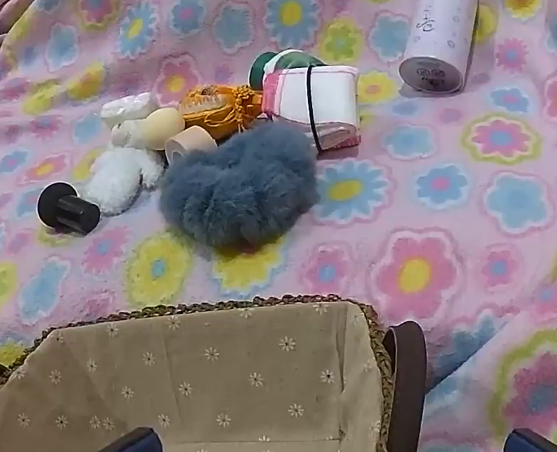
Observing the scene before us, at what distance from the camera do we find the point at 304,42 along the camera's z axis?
0.57 metres

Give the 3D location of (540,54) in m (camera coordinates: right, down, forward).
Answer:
(0.247, -0.177, 0.455)

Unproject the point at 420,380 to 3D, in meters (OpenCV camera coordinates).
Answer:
(0.056, 0.061, 0.200)

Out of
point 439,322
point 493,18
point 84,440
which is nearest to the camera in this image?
point 439,322

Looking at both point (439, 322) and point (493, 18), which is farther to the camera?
point (493, 18)

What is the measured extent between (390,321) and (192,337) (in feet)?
0.41

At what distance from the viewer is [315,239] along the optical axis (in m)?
0.35

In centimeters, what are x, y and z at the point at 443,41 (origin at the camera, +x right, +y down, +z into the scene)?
(14.8, -17.7, 45.9)

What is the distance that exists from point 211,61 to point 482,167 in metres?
0.35

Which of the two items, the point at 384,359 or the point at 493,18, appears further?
the point at 493,18

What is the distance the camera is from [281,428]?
0.33 m

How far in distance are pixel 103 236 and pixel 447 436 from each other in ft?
0.93

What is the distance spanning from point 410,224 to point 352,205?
46mm

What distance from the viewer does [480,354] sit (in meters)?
0.28

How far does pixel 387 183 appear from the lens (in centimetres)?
38.3

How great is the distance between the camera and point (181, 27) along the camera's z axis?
1.912 feet

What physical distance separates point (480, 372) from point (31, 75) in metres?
0.64

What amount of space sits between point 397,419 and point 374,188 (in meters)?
0.21

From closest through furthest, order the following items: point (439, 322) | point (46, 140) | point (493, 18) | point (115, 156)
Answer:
point (439, 322) < point (115, 156) < point (493, 18) < point (46, 140)

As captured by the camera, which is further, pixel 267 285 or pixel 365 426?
pixel 267 285

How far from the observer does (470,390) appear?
273mm

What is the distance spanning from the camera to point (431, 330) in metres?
0.29

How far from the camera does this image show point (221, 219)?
0.33 metres
